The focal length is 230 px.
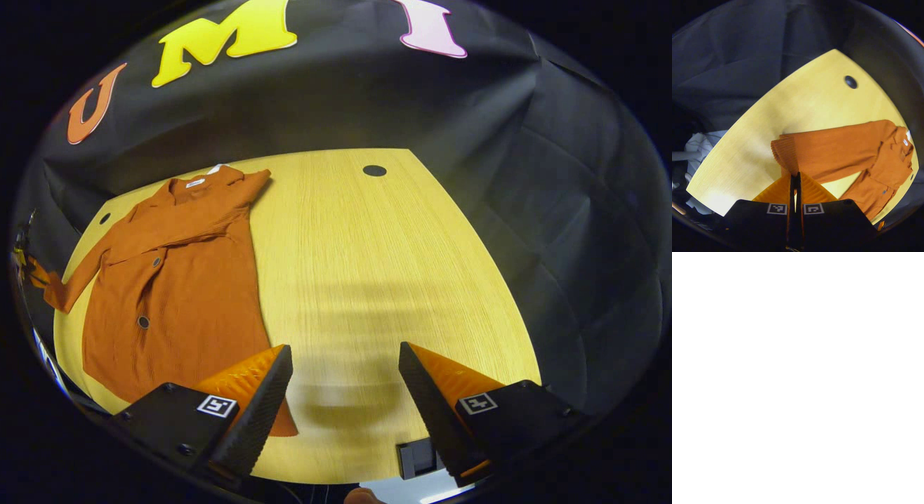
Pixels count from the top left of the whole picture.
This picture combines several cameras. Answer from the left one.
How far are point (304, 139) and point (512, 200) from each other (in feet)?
2.138

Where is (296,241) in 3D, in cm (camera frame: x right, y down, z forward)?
(-6.4, -1.8, 35.5)

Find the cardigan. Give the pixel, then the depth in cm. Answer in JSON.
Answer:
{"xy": [175, 294], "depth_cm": 26.9}

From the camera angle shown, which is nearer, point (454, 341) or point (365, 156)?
point (454, 341)

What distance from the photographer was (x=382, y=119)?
18.93 inches

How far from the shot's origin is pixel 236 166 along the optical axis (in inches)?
21.65

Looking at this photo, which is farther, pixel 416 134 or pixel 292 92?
pixel 416 134

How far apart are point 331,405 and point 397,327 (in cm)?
13.3

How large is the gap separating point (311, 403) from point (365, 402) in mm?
60

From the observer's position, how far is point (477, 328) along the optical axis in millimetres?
246

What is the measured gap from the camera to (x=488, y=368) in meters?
0.204

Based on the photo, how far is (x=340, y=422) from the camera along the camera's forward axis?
0.177m

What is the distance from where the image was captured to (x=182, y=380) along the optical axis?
0.605 feet

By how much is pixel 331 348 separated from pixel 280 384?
0.140m

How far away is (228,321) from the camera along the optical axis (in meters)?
0.252

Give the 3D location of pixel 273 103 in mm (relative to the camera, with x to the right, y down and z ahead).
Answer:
(-147, -390, 402)

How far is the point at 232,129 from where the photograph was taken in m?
0.447

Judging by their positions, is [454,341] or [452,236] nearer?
[454,341]
